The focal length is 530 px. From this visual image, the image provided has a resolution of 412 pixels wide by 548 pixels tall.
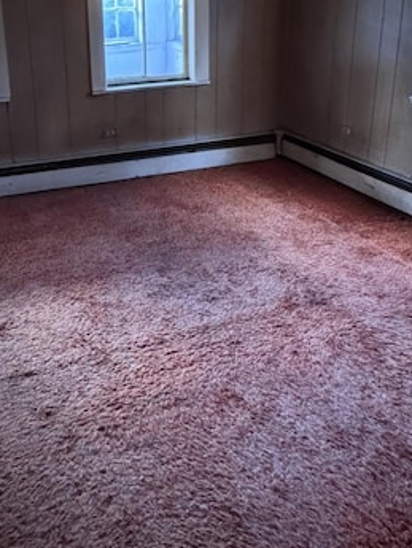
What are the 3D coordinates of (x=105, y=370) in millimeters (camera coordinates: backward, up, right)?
(-2184, -348, -408)

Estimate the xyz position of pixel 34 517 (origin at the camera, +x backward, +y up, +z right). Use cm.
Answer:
(-167, -66, -51)

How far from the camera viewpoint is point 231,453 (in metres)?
1.91

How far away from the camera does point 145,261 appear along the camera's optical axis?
291 cm

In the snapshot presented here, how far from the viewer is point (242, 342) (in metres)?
2.39

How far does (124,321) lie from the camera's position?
2.46 m

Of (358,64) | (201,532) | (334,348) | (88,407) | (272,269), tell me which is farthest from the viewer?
(358,64)

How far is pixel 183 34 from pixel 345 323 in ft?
7.91

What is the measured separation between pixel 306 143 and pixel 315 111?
0.91 ft

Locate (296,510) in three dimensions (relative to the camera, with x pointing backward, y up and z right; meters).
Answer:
(-1.76, -0.63, 0.23)

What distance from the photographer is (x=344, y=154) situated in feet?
12.7

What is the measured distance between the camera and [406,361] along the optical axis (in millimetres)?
2351

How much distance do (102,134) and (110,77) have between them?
0.43m

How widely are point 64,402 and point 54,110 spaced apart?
224cm

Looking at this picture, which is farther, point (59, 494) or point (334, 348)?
point (334, 348)

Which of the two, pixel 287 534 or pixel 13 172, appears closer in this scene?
pixel 287 534

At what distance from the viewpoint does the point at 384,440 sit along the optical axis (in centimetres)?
201

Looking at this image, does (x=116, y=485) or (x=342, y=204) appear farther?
(x=342, y=204)

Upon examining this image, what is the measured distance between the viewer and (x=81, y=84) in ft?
11.5

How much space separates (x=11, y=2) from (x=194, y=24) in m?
1.35

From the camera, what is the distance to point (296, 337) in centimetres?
244

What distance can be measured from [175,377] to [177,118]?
2.37 m

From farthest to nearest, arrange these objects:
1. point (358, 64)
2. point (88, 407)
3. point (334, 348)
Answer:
point (358, 64), point (334, 348), point (88, 407)
